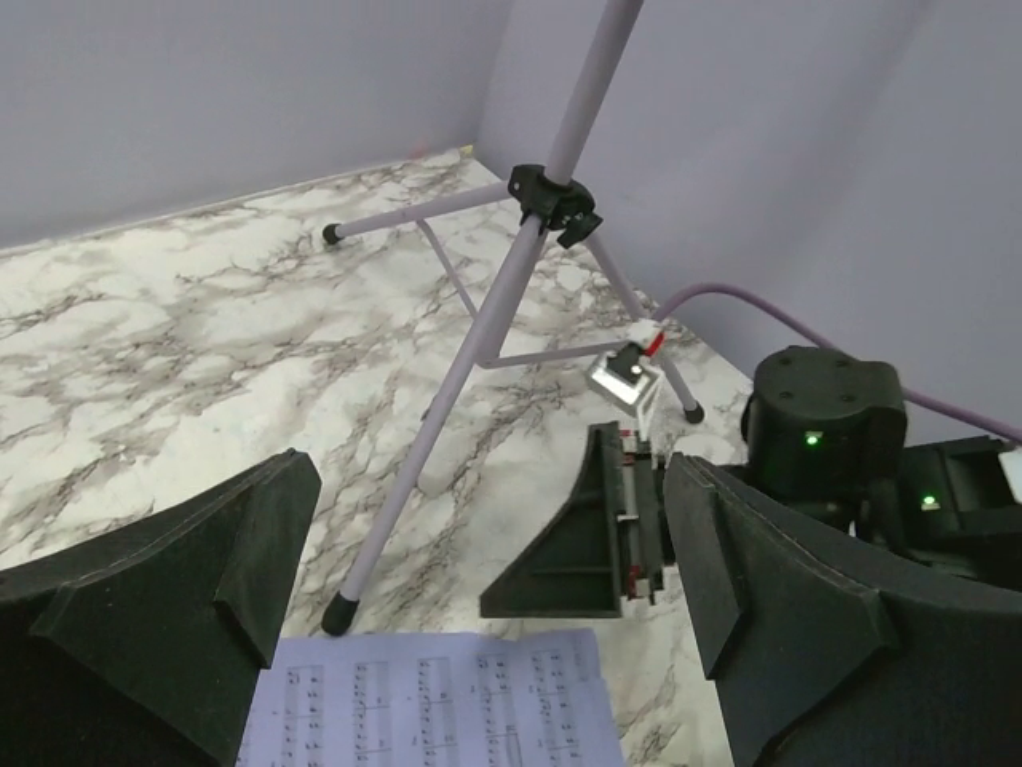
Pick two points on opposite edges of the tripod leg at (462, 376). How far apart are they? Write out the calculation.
Real size ~ 30.4 cm
Edge pixels: (332, 633), (540, 224)
Size in the image = sqrt((540 - 332)**2 + (633 - 224)**2) = 459 px
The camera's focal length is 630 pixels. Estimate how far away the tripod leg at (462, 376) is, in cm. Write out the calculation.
Depth = focal length * real size / size in the image = 630 * 30.4 / 459 = 41.7 cm
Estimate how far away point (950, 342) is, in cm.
62.6
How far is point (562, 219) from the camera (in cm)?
42.7
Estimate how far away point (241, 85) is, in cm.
60.9
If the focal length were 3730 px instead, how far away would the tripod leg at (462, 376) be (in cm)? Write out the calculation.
Depth = focal length * real size / size in the image = 3730 * 30.4 / 459 = 247.0 cm
